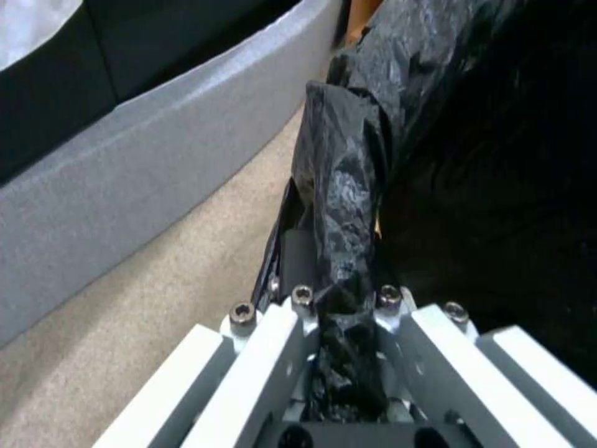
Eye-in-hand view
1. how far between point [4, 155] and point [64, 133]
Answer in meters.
0.062 meters
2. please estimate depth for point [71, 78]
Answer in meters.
0.350 meters
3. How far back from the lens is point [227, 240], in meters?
0.555 meters
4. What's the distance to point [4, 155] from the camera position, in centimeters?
32.3 centimeters
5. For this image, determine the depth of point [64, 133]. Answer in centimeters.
37.1 centimeters
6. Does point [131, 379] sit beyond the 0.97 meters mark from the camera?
Nope
